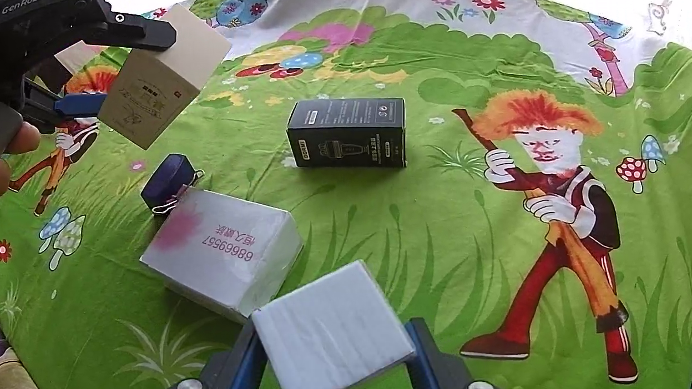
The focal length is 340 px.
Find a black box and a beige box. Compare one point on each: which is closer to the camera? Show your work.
Black box: pixel (330, 133), depth ≈ 23.0 cm
Beige box: pixel (154, 85), depth ≈ 16.5 cm
Depths: 16.5 < 23.0
Closer to the camera: beige box
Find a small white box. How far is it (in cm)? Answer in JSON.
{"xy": [228, 253], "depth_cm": 18.4}
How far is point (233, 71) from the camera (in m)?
0.399
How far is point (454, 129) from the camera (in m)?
0.263
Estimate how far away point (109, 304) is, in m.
0.222
